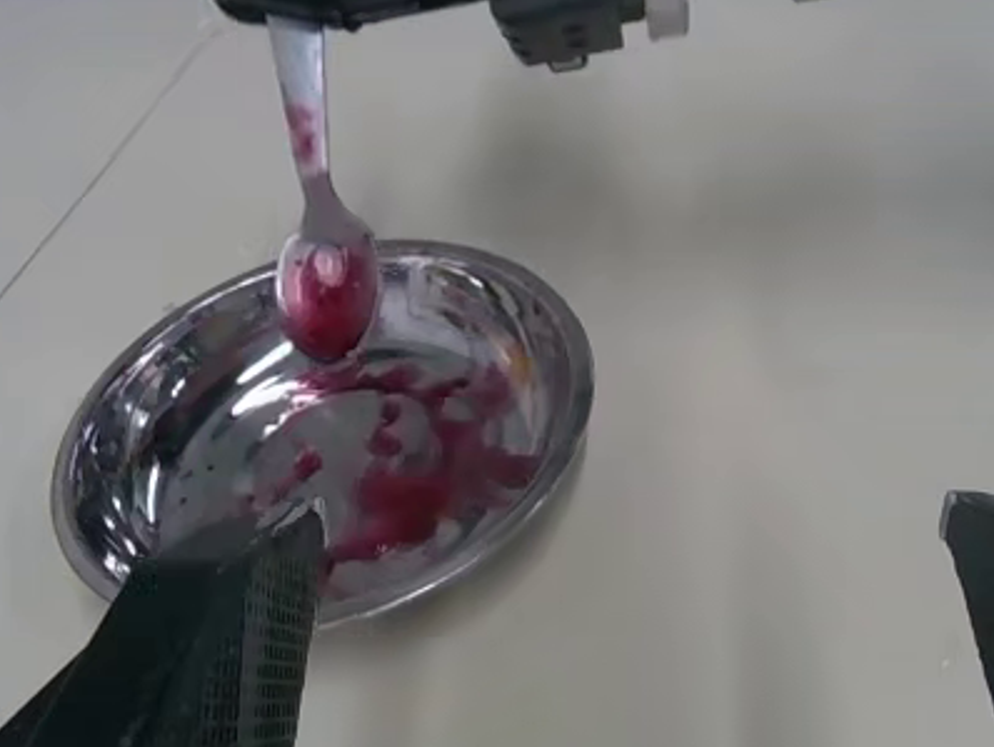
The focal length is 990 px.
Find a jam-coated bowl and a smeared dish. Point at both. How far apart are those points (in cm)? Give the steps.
Jam-coated bowl: at (323, 288), depth ≈ 24.6 cm
Smeared dish: at (111, 465), depth ≈ 25.7 cm
Offset across the image ≈ 7.4 cm
Depth offset = 25.7 − 24.6 = 1.1 cm
Straight-line distance = √(offset across the image² + depth offset²) = √(7.4² + 1.1²) = 7.5 cm
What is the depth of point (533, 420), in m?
0.26
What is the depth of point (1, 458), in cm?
29.5
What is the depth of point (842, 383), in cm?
26.6
